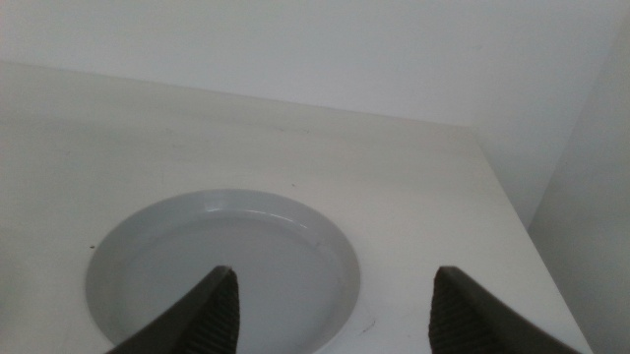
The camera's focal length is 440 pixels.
Q: How far does the light grey bowl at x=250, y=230 sit to either side of the jaws (m)?
A: 0.062 metres left, roughly.
Q: The light grey bowl is how far from the camera (m)?
A: Looks like 0.375 metres.
